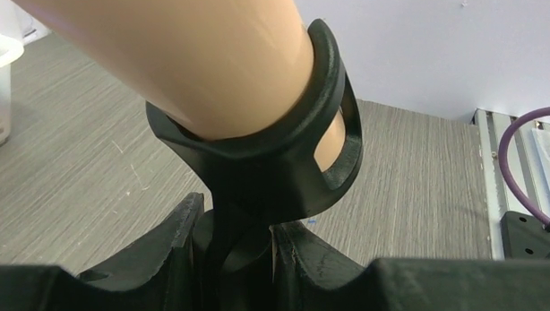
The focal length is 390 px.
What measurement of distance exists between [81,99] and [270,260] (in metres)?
0.47

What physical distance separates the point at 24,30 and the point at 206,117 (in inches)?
29.30

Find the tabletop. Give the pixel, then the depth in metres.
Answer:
[85, 177], 0.379 metres

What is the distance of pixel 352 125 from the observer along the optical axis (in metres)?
0.10

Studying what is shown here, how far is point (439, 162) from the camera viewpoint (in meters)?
0.46

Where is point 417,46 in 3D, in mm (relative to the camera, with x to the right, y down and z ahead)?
(186, -143, 527)

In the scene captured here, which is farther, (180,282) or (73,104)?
(73,104)

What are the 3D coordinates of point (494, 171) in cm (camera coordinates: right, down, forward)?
(24.4, 1.8, 45.3)

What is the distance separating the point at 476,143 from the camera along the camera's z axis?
1.624 ft

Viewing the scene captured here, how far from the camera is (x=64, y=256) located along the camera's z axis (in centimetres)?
30.3

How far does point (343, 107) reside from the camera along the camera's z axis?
95 millimetres

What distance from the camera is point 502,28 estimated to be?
0.49 metres

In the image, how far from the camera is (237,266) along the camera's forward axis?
0.10 metres

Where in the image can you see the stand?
(330,96)

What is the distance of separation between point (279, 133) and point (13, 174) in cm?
40.1

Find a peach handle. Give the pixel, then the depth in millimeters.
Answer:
(156, 33), 54 millimeters

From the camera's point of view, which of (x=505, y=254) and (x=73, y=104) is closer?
(x=505, y=254)

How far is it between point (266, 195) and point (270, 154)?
1.6 centimetres

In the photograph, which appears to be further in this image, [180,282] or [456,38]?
[456,38]

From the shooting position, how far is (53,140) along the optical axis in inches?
16.62
